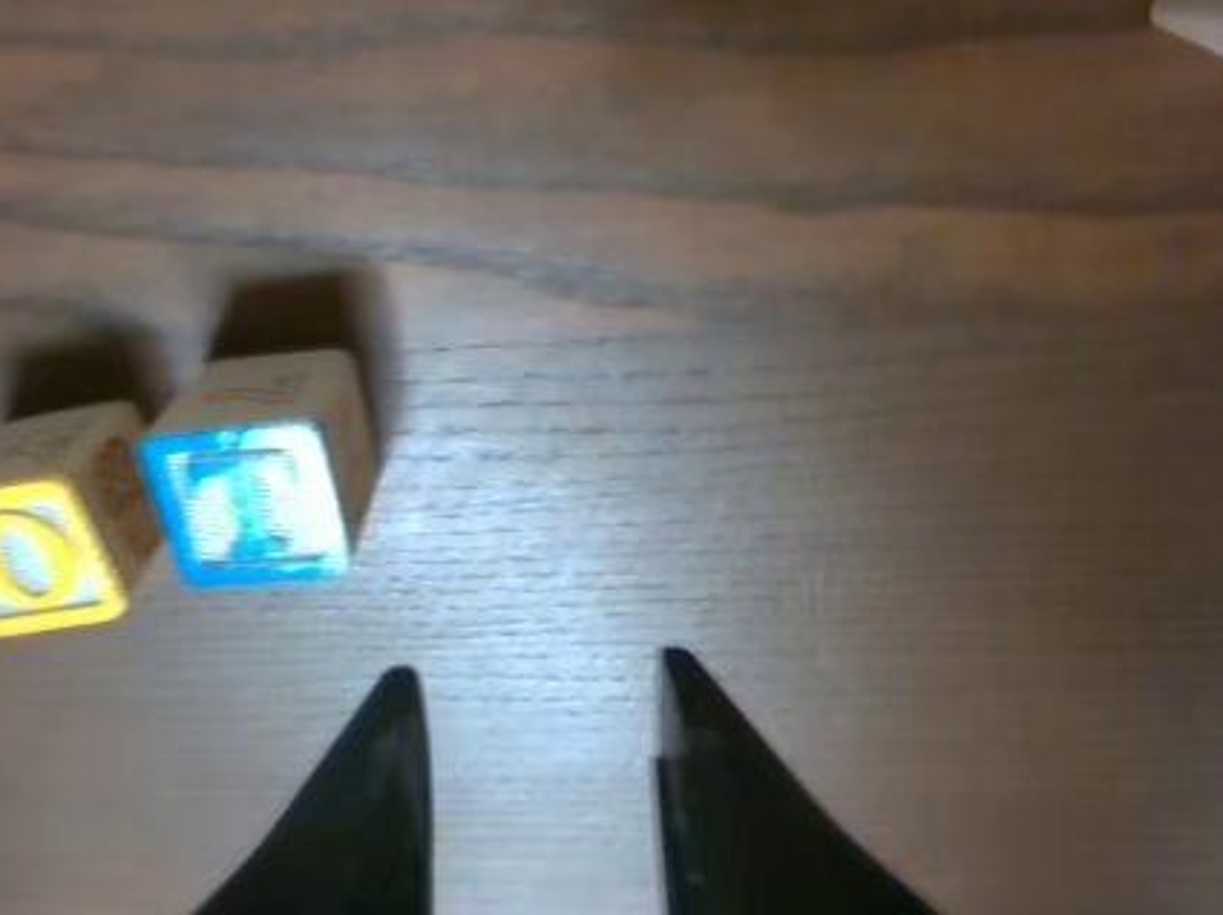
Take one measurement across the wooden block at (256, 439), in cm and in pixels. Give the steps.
Real size ≈ 4.0 cm
Endpoints: (249, 360), (271, 581)
Apparent size = sqrt((271 - 249)^2 + (581 - 360)^2) = 222 px
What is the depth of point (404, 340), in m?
0.17
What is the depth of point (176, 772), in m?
0.23
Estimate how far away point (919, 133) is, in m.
0.15
